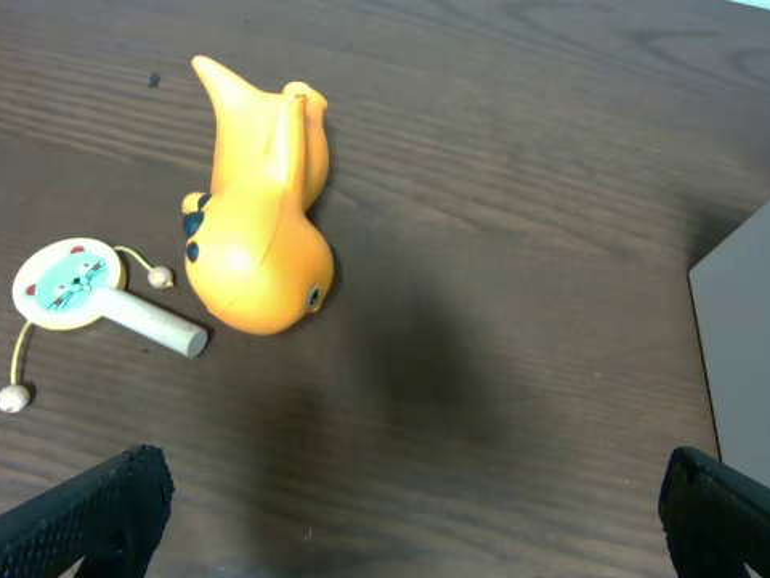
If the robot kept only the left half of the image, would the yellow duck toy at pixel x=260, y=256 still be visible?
Yes.
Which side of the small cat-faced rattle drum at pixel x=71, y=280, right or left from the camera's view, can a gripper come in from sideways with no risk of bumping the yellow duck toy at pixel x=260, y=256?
Left.
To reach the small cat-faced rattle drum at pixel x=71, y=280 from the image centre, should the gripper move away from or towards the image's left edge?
Towards.
